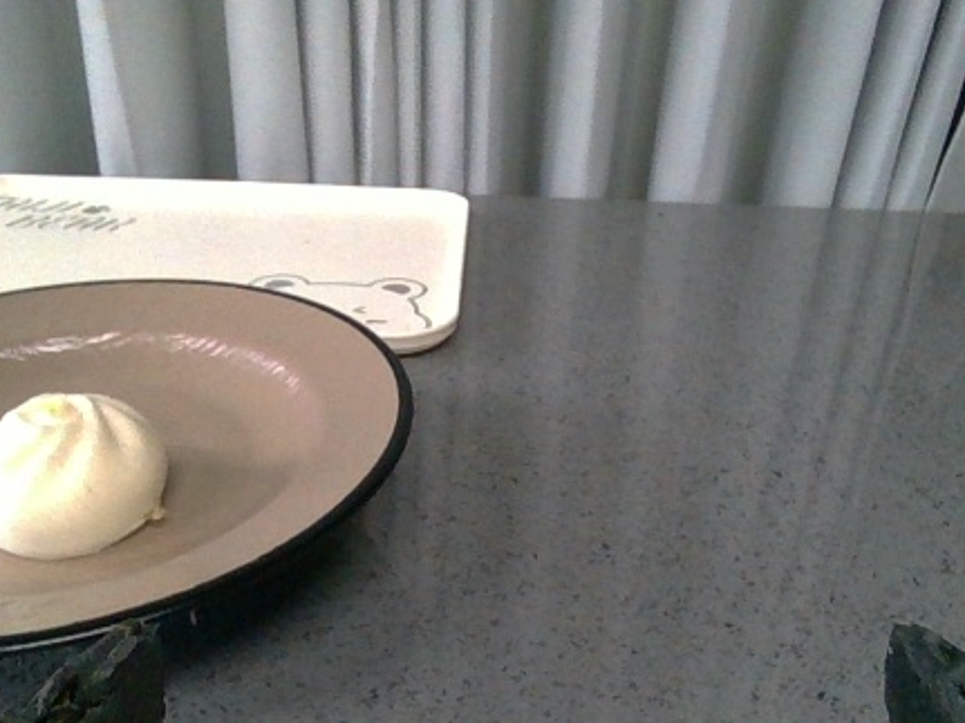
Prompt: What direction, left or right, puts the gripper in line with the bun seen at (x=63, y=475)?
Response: left

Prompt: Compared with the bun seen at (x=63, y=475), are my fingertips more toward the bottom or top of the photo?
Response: bottom

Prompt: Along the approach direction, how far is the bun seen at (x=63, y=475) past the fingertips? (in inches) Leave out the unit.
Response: 5.3

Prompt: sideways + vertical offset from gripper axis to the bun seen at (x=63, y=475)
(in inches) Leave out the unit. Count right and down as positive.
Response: [-4.4, 2.4]

